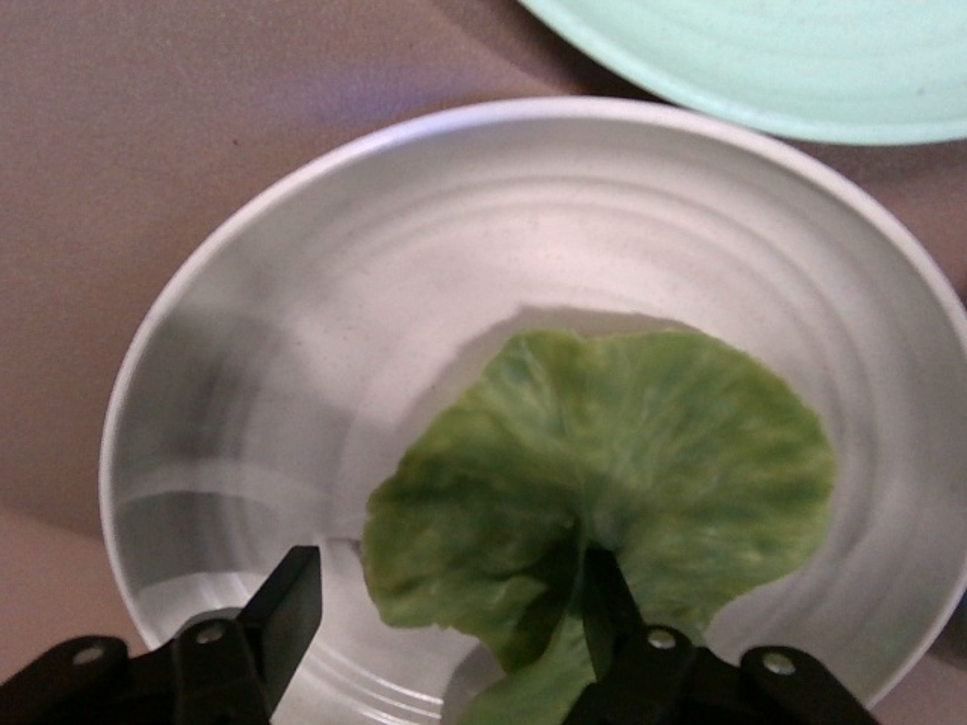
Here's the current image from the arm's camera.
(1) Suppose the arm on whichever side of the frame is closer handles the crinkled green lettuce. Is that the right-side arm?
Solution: yes
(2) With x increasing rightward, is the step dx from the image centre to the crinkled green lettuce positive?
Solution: yes
